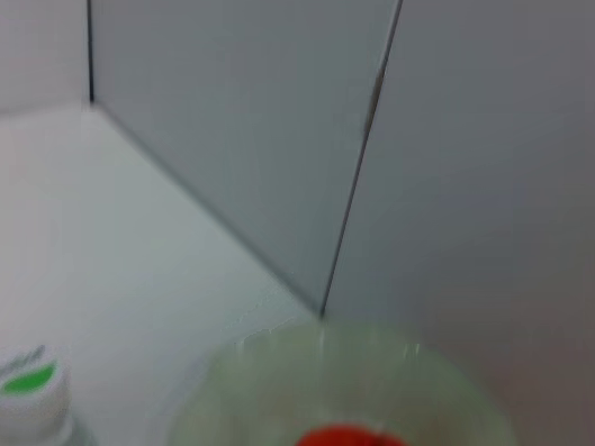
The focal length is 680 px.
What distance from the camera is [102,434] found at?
1.469ft

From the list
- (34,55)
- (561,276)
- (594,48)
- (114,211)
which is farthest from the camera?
(34,55)

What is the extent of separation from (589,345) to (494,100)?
14.8 centimetres

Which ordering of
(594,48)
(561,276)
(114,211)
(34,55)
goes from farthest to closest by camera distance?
(34,55), (114,211), (561,276), (594,48)

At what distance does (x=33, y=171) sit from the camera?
672mm

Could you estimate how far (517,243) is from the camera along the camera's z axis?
401 millimetres

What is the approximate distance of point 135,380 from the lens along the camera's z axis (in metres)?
0.49

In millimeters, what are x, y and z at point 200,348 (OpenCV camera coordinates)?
(-74, 97, 521)

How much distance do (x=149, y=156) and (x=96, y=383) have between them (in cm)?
30.6

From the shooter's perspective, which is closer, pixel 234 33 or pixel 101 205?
pixel 234 33

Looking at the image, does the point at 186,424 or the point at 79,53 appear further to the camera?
the point at 79,53

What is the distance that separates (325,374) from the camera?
47.9cm

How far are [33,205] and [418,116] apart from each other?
0.38 m

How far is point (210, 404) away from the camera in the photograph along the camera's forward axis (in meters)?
0.42

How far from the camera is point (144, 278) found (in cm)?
57.6

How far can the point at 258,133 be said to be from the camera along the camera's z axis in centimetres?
57.0

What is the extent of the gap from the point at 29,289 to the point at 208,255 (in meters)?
0.15

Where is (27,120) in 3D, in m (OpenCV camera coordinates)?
(-0.289, -0.109, 0.743)

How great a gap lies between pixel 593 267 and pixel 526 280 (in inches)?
1.70

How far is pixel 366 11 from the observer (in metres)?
0.44

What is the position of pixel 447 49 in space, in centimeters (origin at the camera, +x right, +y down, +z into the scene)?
(8.7, -10.1, 40.2)

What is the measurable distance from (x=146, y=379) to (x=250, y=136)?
21.8 cm
